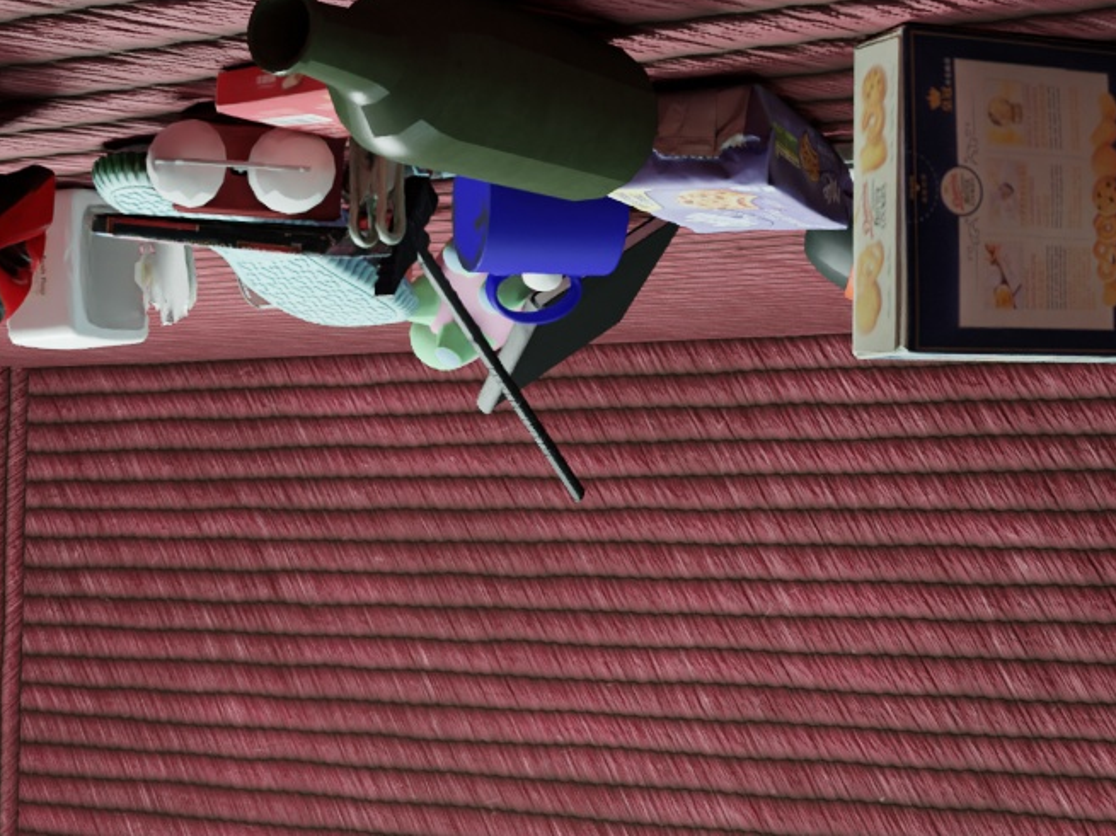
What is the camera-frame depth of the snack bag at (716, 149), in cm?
84.5
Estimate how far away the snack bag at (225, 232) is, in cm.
86.0
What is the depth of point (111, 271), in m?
1.017
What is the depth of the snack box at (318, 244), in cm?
121.6
